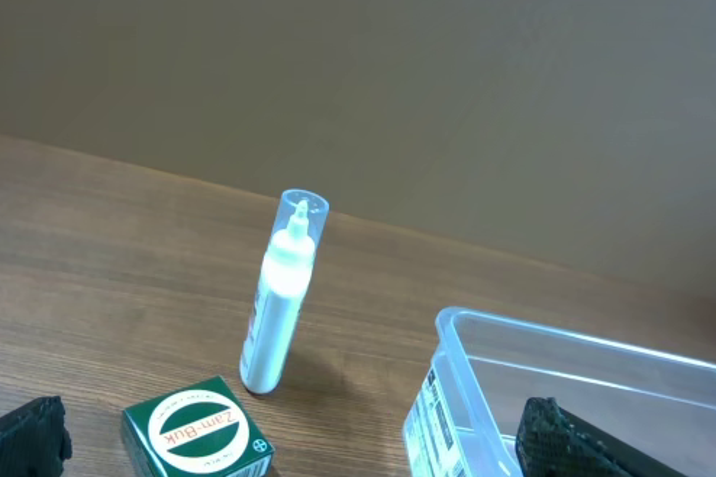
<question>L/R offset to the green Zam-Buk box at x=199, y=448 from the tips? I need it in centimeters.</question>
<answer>Just about 5.2cm to the left.</answer>
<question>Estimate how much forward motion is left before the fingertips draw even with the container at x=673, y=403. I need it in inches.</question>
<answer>Roughly 6.6in ahead of the tips.</answer>
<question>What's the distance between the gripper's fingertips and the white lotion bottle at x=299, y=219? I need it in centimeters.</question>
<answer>That's about 19.6cm.</answer>
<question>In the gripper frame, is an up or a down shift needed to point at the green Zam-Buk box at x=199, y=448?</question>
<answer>Move down.</answer>
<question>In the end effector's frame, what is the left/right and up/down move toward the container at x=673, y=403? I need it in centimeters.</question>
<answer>It's 25.5cm to the right and 15.7cm down.</answer>
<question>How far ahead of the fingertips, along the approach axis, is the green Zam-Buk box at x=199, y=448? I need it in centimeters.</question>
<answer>Around 11.1cm forward.</answer>
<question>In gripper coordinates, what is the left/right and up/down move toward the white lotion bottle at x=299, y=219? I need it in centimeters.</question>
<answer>It's 0.2cm to the right and 3.4cm down.</answer>
